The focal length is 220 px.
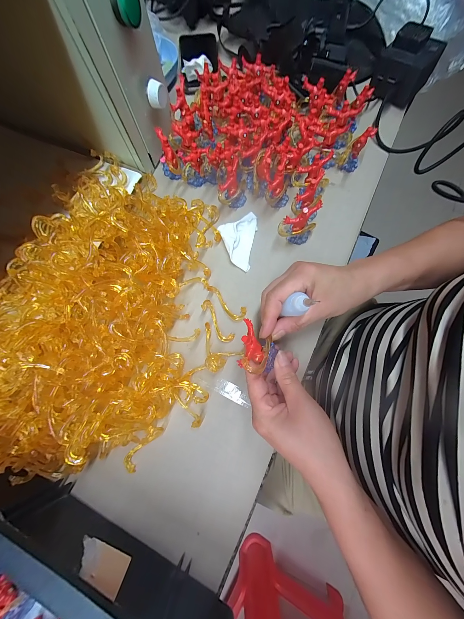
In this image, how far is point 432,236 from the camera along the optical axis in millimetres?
263

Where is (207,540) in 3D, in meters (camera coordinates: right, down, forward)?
(-0.024, 0.241, 0.212)

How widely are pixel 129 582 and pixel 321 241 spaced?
409 millimetres

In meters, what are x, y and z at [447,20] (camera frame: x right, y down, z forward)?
(0.368, -0.486, 0.389)

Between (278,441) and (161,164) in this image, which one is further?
(161,164)

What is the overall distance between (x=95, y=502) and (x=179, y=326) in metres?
0.209

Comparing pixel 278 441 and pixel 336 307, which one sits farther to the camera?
pixel 336 307

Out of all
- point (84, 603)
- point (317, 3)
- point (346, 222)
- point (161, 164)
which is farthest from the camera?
point (317, 3)

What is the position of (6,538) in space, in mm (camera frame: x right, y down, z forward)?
(-157, 162, 149)

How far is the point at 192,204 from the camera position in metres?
0.337

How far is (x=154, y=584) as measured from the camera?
0.174 metres

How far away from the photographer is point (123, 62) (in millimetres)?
264

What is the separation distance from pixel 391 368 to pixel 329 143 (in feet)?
1.044

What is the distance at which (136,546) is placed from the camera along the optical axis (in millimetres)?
205

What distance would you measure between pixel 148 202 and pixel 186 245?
0.315 ft

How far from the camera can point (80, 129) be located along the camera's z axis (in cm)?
32.6

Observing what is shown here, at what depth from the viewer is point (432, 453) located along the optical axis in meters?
0.147

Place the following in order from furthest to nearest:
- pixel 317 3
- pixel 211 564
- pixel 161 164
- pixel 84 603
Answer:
1. pixel 317 3
2. pixel 161 164
3. pixel 211 564
4. pixel 84 603

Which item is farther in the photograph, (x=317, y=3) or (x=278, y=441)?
(x=317, y=3)

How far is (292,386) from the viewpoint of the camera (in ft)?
0.679

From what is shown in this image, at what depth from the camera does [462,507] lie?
122 mm

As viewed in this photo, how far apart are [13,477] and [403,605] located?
360mm

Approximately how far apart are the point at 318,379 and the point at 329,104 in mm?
402
